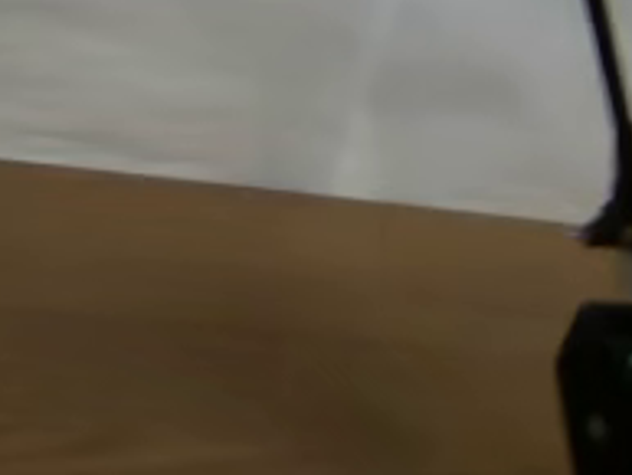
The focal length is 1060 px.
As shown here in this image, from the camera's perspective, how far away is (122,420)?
1.369ft

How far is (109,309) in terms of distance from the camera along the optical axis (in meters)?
0.493

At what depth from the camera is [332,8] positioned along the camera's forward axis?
25.09 inches

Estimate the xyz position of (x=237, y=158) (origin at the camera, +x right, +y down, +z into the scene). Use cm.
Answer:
(-4.9, -4.8, 66.5)

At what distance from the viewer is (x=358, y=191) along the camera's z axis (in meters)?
0.700

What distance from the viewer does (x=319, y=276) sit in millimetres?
587

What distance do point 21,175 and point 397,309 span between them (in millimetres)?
222

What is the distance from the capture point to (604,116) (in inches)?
28.47

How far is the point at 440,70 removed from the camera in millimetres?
677

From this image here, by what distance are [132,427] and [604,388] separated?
7.35 inches

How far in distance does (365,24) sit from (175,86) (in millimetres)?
113

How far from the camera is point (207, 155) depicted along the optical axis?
658 millimetres

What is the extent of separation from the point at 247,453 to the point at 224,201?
0.244m

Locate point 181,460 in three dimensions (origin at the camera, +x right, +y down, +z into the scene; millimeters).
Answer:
(-51, 85, 407)

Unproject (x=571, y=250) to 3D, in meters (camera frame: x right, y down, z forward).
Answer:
(0.149, 0.009, 0.716)

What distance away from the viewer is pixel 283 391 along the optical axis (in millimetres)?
474

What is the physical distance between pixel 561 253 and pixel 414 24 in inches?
6.59
